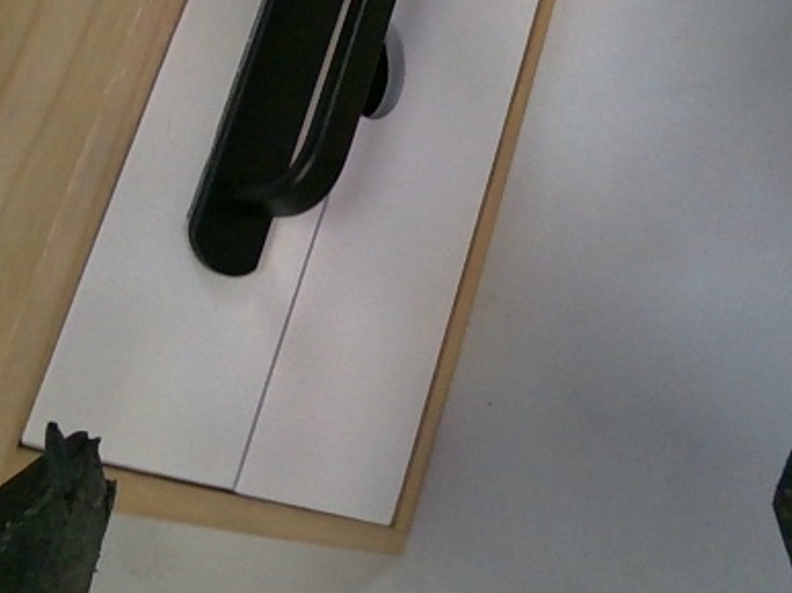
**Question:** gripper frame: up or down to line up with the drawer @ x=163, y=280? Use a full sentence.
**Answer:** For pointing at the drawer @ x=163, y=280, the required vertical shift in the gripper frame is down.

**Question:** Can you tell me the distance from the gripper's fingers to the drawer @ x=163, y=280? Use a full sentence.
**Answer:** From the fingertips, the distance to the drawer @ x=163, y=280 comes to 14.8 centimetres.

